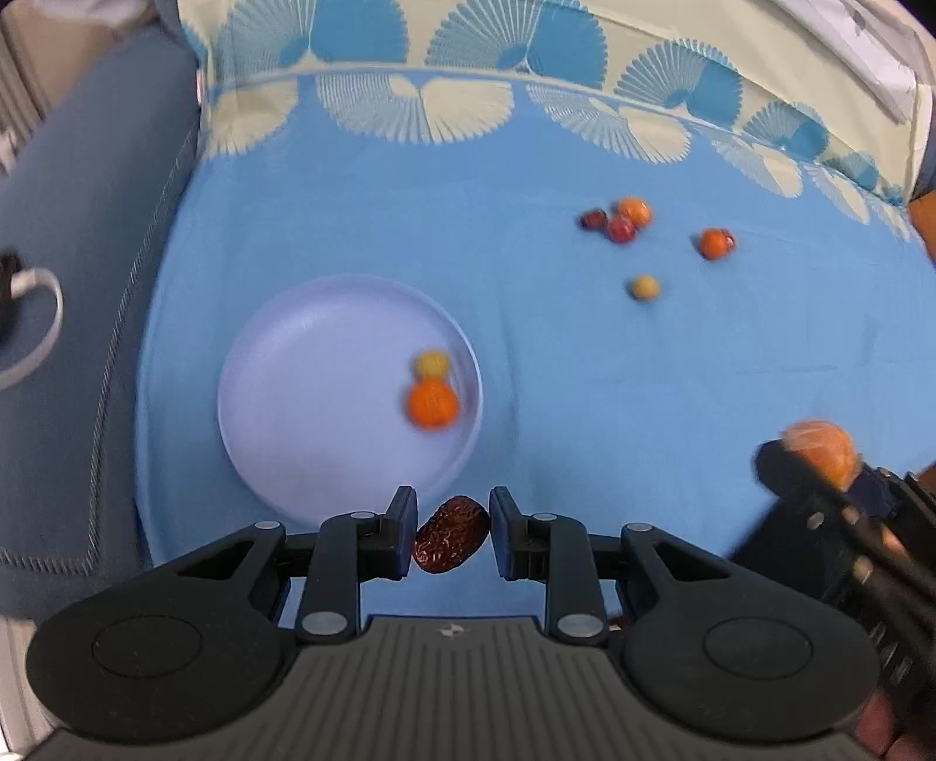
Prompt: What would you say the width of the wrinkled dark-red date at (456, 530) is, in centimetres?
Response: 2

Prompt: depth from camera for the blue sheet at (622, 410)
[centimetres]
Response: 35

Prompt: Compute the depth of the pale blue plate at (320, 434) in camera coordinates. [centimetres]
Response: 31

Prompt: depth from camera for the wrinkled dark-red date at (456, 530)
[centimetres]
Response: 15

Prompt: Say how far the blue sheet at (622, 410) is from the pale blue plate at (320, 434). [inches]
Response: 10

